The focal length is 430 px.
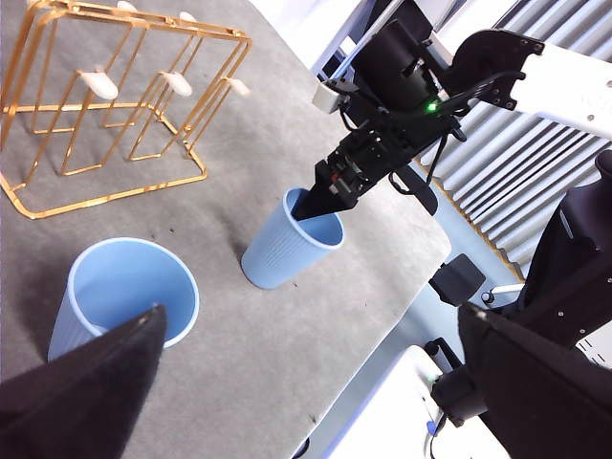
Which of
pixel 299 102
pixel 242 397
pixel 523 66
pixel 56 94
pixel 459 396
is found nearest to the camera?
pixel 523 66

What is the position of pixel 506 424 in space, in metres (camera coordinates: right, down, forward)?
(0.048, 0.048, 0.108)

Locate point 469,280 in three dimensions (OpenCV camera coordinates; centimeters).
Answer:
(59.1, 19.0, 163.9)

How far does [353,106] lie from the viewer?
40.5cm

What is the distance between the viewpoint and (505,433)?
0.11m

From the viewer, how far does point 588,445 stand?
0.266ft

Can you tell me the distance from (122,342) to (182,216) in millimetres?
408

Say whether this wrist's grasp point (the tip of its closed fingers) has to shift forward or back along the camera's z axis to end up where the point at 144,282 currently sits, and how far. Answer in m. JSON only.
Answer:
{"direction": "forward", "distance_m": 0.202}

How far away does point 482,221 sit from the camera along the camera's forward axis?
3217mm

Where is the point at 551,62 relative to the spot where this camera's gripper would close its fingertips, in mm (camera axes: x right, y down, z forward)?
(178, -152, 193)

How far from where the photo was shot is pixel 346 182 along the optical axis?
1.419 ft

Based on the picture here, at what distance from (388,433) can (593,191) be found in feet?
3.85

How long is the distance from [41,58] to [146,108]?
0.407ft

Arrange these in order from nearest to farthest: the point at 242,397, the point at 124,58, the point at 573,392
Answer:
the point at 573,392, the point at 242,397, the point at 124,58

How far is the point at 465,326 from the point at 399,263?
2.064 ft

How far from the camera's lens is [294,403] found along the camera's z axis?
44.1 centimetres

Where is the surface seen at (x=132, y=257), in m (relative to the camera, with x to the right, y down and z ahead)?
(-0.132, 0.020, 0.318)

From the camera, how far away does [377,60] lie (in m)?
0.38

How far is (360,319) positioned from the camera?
58.9 cm

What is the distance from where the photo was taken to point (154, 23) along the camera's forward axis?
1.255 ft

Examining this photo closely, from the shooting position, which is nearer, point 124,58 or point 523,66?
point 523,66

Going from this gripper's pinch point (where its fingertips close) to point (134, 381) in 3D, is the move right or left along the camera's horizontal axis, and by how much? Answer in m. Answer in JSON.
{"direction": "left", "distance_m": 0.045}

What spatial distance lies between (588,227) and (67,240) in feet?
4.27

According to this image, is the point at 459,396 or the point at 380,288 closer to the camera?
the point at 459,396

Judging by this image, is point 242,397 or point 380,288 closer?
point 242,397

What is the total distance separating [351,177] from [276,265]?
5.00 inches

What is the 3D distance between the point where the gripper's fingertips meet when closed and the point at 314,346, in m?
0.39
